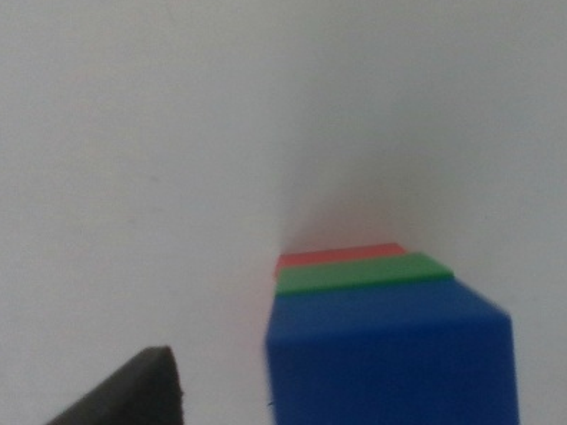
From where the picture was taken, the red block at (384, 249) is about 25.6 centimetres away.
